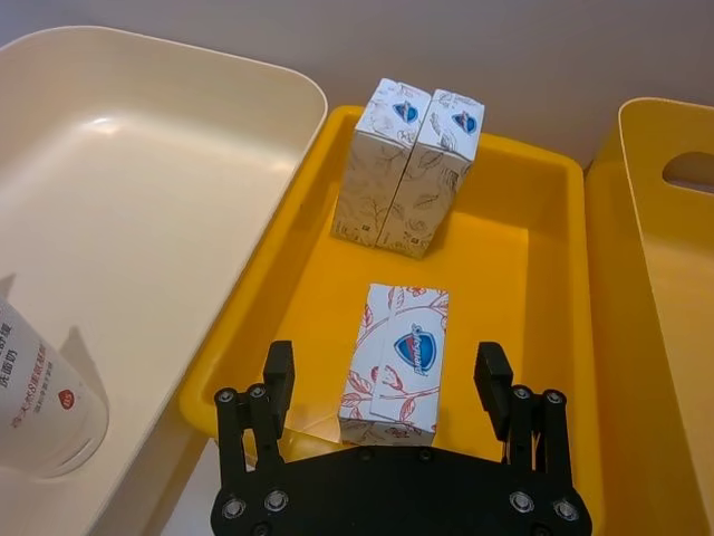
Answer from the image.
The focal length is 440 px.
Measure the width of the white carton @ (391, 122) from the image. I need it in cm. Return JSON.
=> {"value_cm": 3.3}
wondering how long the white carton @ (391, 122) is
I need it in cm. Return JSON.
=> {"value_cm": 11.2}
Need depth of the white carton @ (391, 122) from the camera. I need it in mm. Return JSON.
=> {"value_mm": 257}
